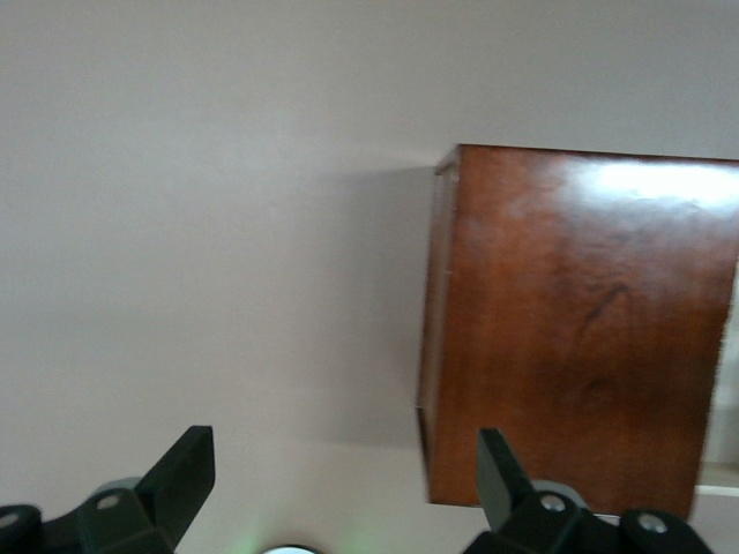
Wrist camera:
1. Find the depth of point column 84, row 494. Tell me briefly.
Around 69.2 cm.
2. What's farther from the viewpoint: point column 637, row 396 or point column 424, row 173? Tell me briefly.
Point column 424, row 173 is the more distant one.
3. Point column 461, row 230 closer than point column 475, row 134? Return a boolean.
true
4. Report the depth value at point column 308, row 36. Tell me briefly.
The depth is 57.5 cm.
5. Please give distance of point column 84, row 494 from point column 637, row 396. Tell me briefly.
I'd say 78.4 cm.
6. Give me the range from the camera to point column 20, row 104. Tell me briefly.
Somewhere near 60.4 cm.
